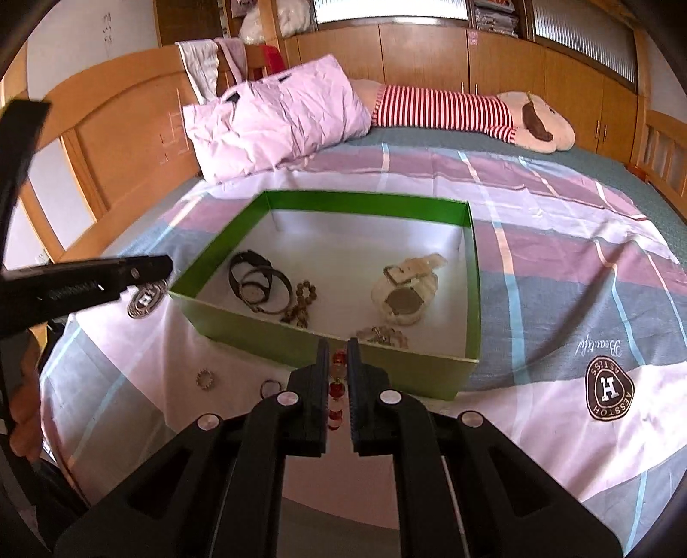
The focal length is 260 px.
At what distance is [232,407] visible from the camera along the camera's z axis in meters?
0.21

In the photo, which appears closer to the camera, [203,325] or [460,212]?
[203,325]

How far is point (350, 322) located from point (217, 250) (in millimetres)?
177

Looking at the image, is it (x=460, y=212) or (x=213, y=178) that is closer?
(x=460, y=212)

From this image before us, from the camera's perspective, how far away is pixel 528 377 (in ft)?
0.59

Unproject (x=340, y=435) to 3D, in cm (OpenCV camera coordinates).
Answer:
(0.1, 12.5, 18.7)

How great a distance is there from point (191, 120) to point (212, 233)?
16.82 inches

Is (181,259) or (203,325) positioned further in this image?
(181,259)

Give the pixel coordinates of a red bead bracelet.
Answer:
(337, 389)

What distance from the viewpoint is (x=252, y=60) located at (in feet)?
2.48

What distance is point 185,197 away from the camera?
63.8cm

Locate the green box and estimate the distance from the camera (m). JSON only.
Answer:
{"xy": [240, 319], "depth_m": 0.202}

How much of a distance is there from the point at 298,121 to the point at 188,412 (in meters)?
0.70

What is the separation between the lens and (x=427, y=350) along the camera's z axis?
23.2cm

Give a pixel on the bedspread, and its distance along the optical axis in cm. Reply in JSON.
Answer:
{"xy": [537, 429], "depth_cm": 15.2}

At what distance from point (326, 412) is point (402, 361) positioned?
0.345 ft

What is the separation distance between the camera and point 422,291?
26.1 cm

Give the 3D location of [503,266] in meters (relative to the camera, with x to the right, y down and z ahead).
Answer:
(0.213, -0.018, 0.296)

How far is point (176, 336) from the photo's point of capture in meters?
0.28

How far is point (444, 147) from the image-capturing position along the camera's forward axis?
0.65 meters
